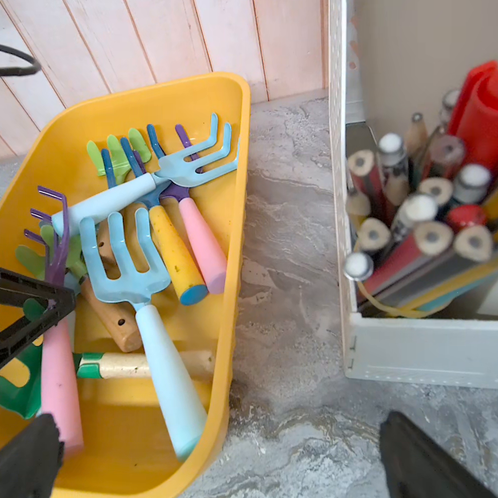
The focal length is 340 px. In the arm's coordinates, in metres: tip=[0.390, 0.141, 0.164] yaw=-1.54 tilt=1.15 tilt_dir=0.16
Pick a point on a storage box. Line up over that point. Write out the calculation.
Storage box: pixel (125, 439)
Spot straight below the gripper: (293, 483)
Error right in the image ≈ -0.120 m
Error up in the image ≈ 0.028 m
Image right, in the arm's axes = (cos(yaw), sin(yaw)) = (cos(-1.54), sin(-1.54)) = (0.031, -1.000)
Image up, in the arm's axes = (-sin(yaw), cos(yaw)) = (1.000, 0.031)
Move = error right × image right + error up × image up = -0.120 × (0.031, -1.000) + 0.028 × (1.000, 0.031) = (0.024, 0.121) m
New position = tip + move = (0.390, 0.141) + (0.024, 0.121) = (0.414, 0.262) m
Length of the move = √(0.024² + 0.121²) = 0.123 m
Already lined up (within 0.02 m)? 0.123 ≥ 0.02, so no
